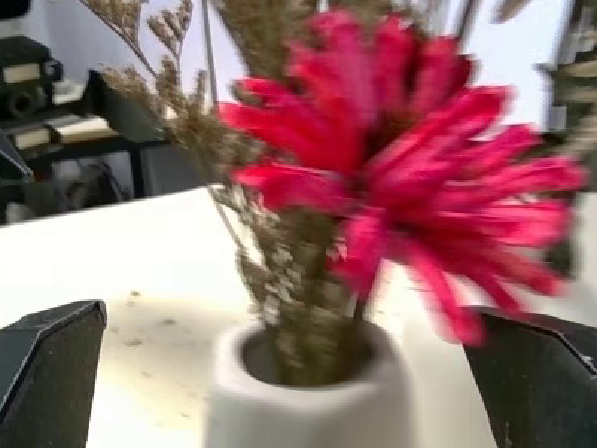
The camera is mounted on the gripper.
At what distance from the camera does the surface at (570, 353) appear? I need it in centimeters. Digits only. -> 7.7
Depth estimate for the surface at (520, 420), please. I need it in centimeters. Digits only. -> 8.8
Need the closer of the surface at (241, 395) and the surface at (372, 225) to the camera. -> surface at (372, 225)
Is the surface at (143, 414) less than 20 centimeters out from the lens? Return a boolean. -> False
